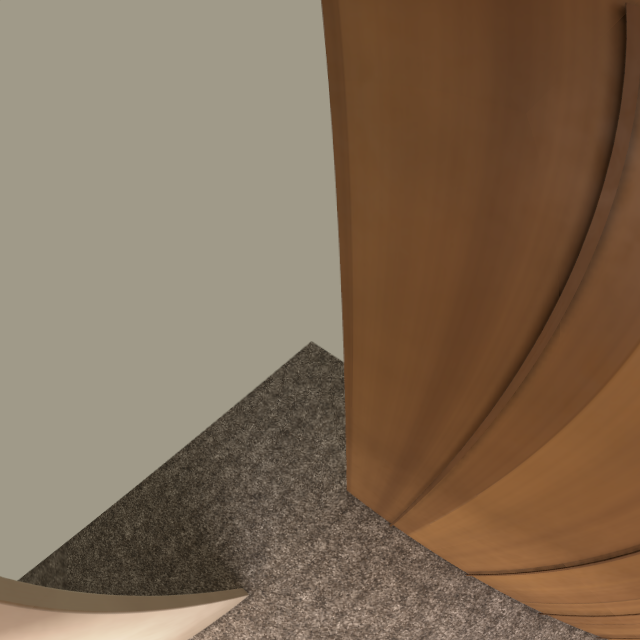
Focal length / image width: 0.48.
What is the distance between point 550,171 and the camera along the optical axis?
0.243 m

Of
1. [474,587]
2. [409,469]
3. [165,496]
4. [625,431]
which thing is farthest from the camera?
[165,496]

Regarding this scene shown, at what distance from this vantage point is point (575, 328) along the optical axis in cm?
31.5

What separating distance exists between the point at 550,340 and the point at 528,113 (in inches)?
12.08

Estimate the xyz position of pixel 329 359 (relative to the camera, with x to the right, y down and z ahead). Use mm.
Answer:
(85, 353, 2714)

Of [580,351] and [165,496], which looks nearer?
[580,351]

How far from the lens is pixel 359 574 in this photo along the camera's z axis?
143.4cm

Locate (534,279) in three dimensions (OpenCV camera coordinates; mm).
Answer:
(284, -54, 333)

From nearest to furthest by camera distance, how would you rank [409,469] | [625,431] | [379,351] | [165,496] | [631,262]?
[631,262]
[625,431]
[379,351]
[409,469]
[165,496]

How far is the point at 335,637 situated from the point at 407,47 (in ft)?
7.916

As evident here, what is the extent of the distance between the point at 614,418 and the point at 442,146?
19.47 inches

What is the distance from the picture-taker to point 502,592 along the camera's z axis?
3.750ft

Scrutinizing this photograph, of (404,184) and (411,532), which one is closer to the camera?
(404,184)

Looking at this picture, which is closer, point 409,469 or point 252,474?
point 409,469

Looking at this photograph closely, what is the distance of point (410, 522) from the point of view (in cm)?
135.7

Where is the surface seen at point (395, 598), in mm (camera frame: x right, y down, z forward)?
(465, 1717, 1284)

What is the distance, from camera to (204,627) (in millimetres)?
1115

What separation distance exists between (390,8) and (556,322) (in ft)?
1.506

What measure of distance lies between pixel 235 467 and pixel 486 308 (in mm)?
2156

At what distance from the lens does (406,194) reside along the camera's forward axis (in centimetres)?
40.7

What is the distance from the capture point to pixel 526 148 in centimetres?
24.9

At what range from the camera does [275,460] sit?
6.786ft

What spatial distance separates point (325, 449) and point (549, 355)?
6.508ft
